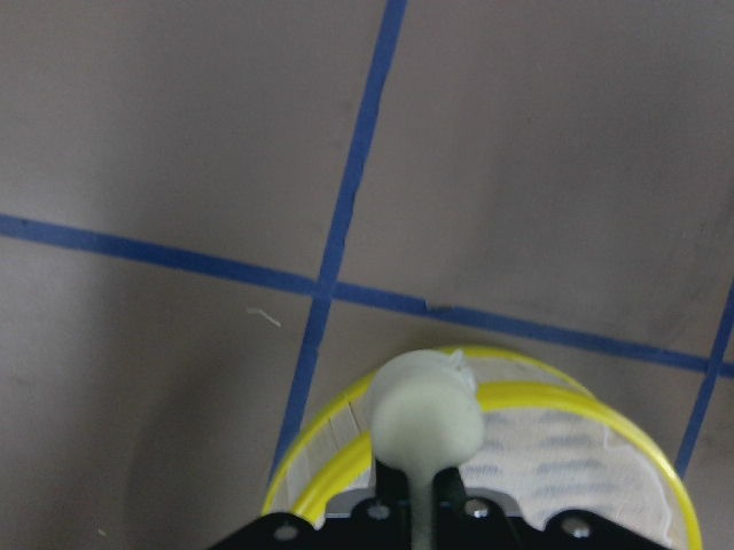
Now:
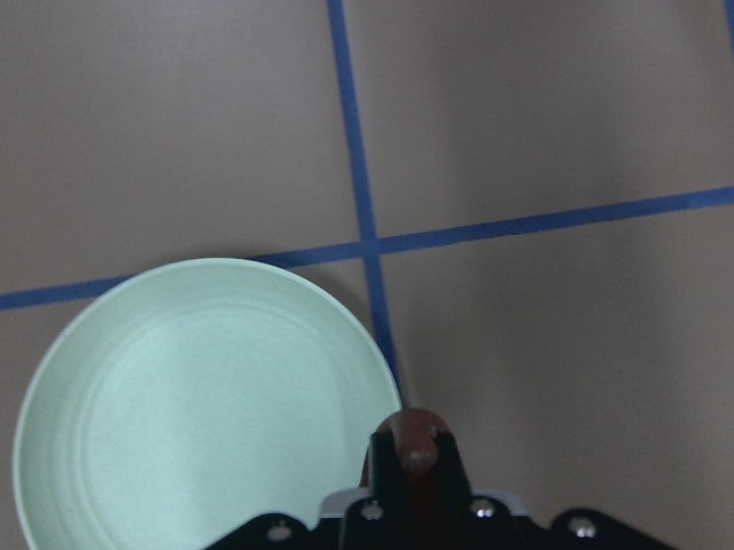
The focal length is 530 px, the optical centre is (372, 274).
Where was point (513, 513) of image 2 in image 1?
on the gripper
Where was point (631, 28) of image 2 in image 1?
out of view
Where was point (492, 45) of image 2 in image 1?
out of view
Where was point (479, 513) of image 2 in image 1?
on the gripper
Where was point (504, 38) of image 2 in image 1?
out of view
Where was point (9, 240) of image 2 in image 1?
out of view
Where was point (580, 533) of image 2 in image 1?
on the gripper
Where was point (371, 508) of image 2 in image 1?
on the gripper
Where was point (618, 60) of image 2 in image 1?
out of view
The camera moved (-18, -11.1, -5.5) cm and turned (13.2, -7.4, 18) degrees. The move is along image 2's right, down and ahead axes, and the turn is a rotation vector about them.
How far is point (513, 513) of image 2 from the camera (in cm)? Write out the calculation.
Same point in image 1: it moves with the camera, so can't triangulate
Estimated depth ≈ 11.8 cm
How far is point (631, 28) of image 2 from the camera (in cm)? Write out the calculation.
Same point in image 1: out of view, so can't triangulate
Estimated depth ≈ 32.8 cm
